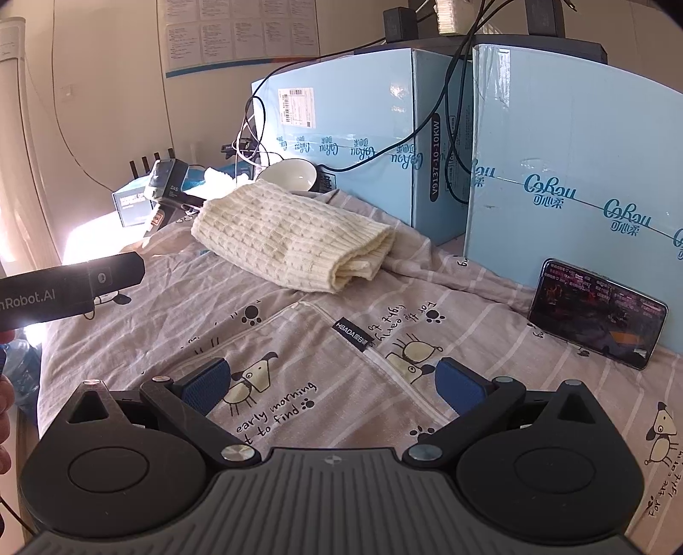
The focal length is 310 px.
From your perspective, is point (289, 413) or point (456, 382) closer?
point (456, 382)

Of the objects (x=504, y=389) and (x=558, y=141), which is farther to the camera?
(x=558, y=141)

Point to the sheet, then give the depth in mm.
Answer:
[299, 342], 292 mm

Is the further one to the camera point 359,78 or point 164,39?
point 164,39

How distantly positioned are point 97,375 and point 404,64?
1.592ft

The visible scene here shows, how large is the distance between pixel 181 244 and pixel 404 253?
0.353 metres

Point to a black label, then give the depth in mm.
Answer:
(353, 335), 296 mm

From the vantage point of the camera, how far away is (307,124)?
20.18 inches

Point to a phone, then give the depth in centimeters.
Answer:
[598,312], 23.8 centimeters

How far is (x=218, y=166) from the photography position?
1935 millimetres

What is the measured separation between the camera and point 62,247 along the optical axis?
1.429 meters

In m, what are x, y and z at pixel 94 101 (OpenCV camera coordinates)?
(-1.362, -1.051, 1.224)

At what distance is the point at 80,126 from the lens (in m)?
1.229

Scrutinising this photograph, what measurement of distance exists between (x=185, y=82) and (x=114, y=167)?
68.7 cm

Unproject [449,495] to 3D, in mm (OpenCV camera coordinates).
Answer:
(20, 36, 43)

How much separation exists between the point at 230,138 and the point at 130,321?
6.371 feet

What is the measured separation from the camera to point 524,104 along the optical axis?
22.3cm

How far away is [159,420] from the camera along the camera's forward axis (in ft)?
0.228

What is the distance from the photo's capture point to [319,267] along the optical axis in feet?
1.091

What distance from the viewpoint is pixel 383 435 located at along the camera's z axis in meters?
0.206
